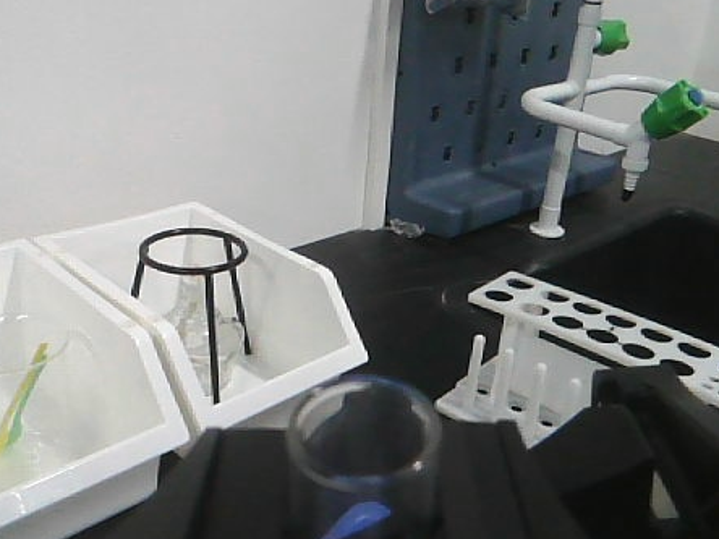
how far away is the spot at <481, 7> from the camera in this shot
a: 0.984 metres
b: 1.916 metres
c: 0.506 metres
a

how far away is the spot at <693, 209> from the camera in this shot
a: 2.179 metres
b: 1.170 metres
b

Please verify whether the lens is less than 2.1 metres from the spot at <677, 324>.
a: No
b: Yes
b

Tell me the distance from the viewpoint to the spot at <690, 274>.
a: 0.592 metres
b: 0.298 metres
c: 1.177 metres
c

